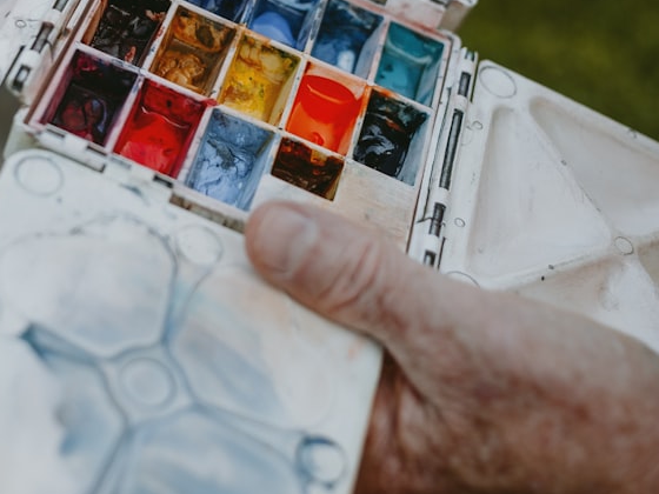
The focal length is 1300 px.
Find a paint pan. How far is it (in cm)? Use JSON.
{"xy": [230, 160], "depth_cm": 30.9}
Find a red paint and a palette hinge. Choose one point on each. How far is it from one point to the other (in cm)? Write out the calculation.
Red paint: at (160, 128), depth ≈ 30.7 cm
Palette hinge: at (456, 117), depth ≈ 31.0 cm
Difference in the image plane ≈ 7.1 cm
Depth difference = 31.0 − 30.7 = 0.3 cm
Straight-line distance = √(difference in the image plane² + depth difference²) = √(7.1² + 0.3²) = 7.1 cm
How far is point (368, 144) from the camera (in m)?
0.31
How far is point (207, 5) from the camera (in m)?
0.32
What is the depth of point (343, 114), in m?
0.31
